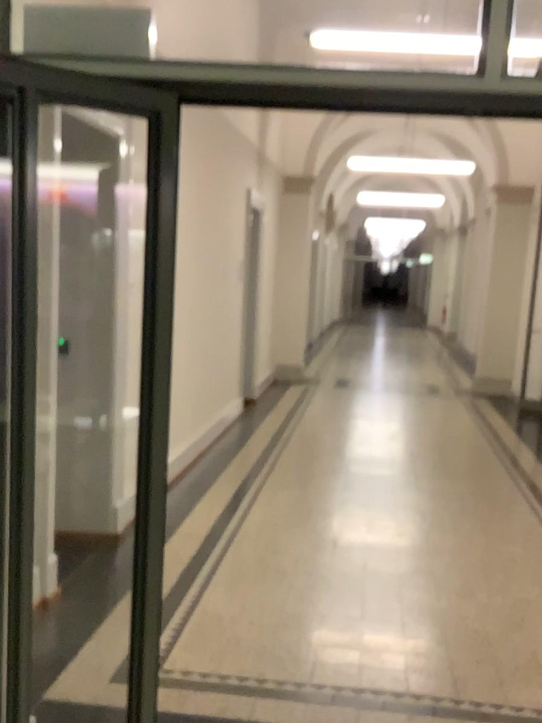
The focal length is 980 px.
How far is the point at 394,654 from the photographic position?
422 cm

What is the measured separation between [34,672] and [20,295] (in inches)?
60.8

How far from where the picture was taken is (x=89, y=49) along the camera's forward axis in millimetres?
2715

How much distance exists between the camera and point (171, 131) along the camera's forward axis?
2.53 m

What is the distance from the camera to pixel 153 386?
104 inches

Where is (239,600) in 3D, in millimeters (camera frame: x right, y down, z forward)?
(-155, 1170, 4733)

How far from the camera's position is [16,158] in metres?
2.32

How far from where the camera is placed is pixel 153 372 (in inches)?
104

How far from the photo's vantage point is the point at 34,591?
2.43 metres

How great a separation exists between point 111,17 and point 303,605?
291cm

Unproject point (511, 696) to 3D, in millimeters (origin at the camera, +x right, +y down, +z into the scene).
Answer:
(976, 1350, 3869)

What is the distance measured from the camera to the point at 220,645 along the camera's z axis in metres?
4.22

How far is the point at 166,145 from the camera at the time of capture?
2.52m

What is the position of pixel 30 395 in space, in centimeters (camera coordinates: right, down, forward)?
(-58, 8, 235)
